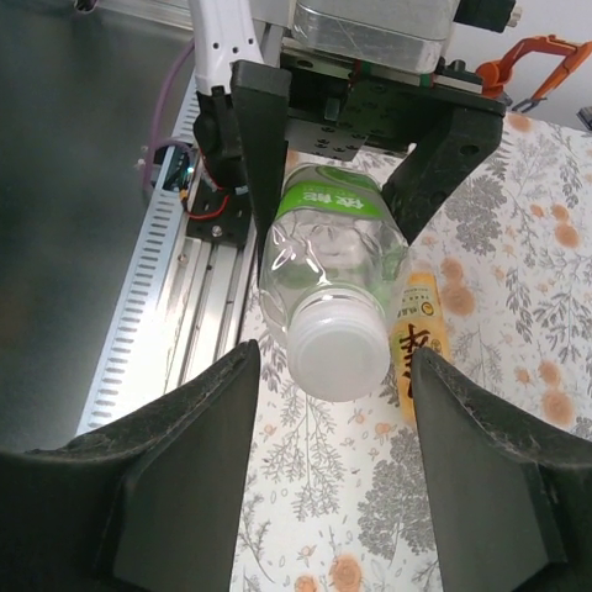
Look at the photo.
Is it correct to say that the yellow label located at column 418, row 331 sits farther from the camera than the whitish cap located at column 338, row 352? yes
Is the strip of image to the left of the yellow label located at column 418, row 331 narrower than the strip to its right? no
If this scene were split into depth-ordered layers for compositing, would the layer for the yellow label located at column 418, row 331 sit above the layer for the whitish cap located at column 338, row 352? no
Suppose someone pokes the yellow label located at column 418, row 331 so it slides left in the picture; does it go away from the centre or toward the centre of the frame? toward the centre
